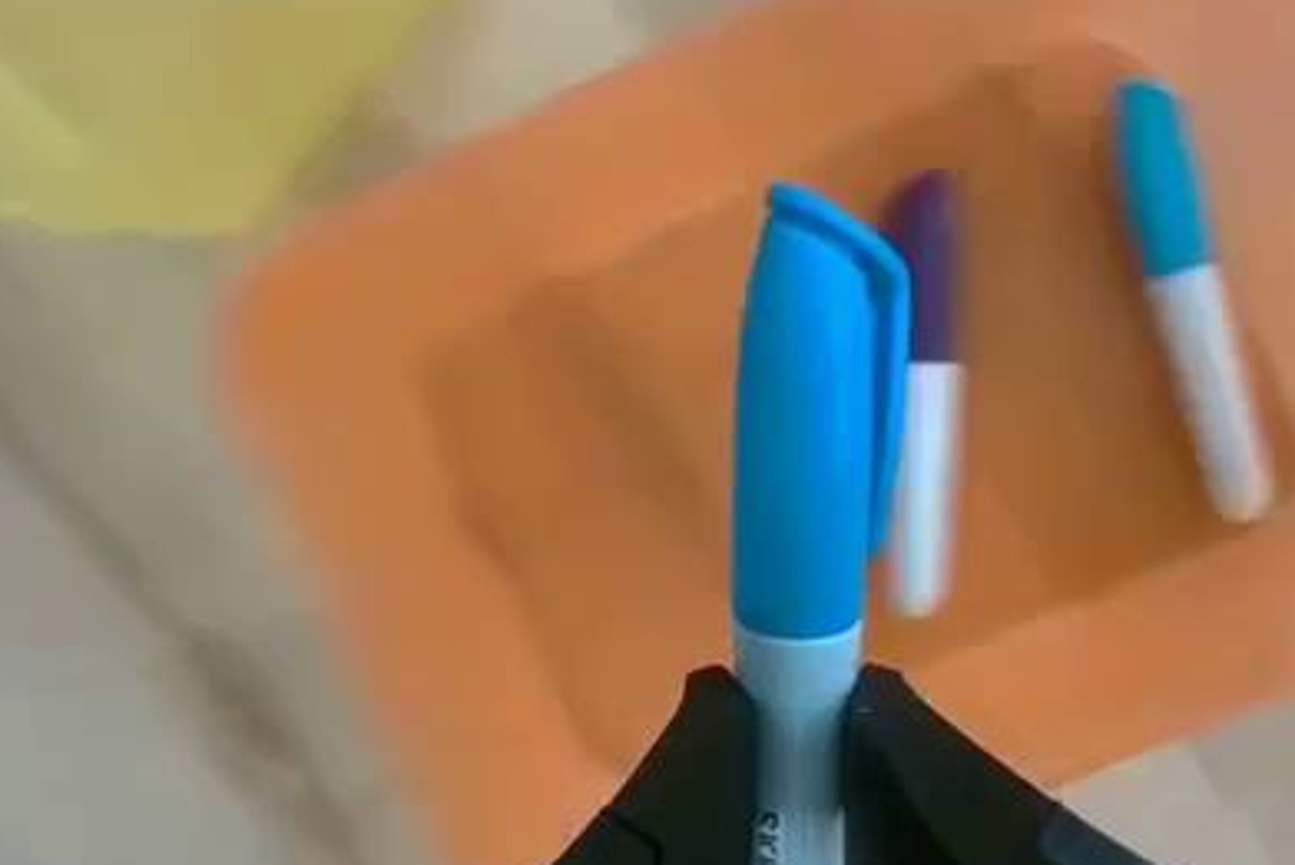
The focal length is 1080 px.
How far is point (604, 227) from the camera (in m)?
0.23
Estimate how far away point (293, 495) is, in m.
0.24
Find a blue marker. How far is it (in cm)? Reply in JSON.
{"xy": [826, 319], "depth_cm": 8.9}
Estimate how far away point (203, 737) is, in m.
0.24
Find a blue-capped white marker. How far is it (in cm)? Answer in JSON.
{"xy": [1157, 157], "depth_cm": 20.7}
